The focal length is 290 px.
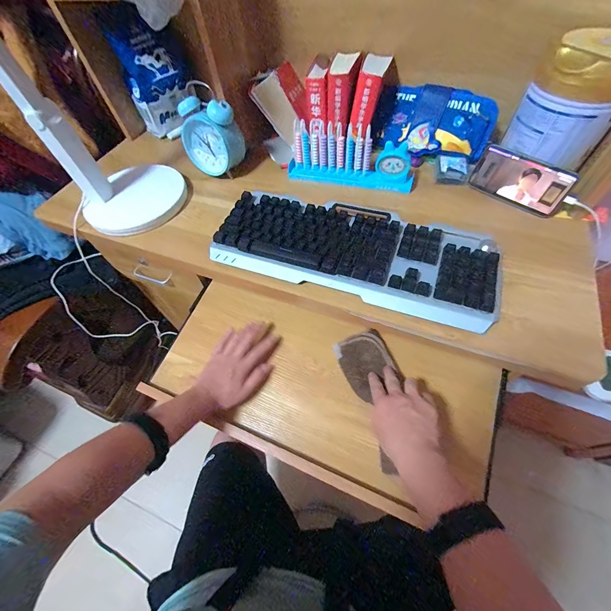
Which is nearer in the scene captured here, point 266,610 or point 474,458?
point 266,610

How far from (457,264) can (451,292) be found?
0.151ft

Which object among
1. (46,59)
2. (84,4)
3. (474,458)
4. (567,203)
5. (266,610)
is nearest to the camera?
(266,610)

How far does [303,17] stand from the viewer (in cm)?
59.8

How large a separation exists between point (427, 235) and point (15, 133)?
0.82 metres

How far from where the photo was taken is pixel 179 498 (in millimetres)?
604

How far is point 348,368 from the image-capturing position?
509 mm

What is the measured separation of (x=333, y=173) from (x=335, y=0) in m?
0.35

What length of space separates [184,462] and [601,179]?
0.90 metres

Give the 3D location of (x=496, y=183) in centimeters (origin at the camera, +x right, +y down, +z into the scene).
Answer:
(33.8, -21.7, 52.0)

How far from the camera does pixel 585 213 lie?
48.0cm

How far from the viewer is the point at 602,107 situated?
0.41 metres

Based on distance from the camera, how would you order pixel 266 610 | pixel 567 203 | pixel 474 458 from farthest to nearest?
pixel 567 203 > pixel 474 458 > pixel 266 610

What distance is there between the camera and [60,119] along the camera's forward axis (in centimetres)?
45.4

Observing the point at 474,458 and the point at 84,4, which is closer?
the point at 474,458

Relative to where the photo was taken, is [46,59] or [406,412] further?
[46,59]

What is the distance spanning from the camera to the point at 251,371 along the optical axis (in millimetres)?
512

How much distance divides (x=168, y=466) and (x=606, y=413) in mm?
934

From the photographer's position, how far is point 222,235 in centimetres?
48.5

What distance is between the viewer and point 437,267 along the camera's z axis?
0.42 metres

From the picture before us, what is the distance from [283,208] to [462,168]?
344 mm

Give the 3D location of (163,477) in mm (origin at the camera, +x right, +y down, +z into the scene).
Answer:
(-290, 352, 599)

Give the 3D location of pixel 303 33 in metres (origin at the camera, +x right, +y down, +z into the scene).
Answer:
(-0.004, -0.570, 0.615)
